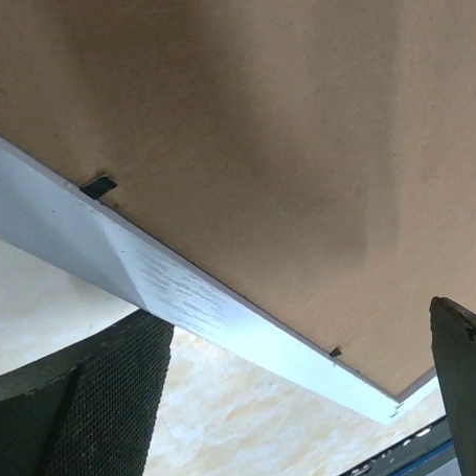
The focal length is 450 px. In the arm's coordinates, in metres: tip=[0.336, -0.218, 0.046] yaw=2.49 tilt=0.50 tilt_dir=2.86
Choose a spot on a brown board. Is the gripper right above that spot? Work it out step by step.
Brown board: pixel (377, 152)
Spot straight below the gripper: (282, 279)
Offset right in the image ~ 0.034 m
Offset up in the image ~ 0.042 m
Image right, in the arm's axes = (cos(yaw), sin(yaw)) = (cos(2.49), sin(2.49)) = (-0.795, 0.606)
Image up, in the arm's axes = (-sin(yaw), cos(yaw)) = (-0.606, -0.795)
Move = offset right * image right + offset up * image up = 0.034 * (-0.795, 0.606) + 0.042 * (-0.606, -0.795) = (-0.052, -0.013) m
Goal = tip + move = (0.336, -0.218) + (-0.052, -0.013) = (0.284, -0.231) m
Distance to move = sqrt((-0.052)**2 + (-0.013)**2) = 0.054 m
Lined up (within 0.02 m)? 0.054 >= 0.02, so no
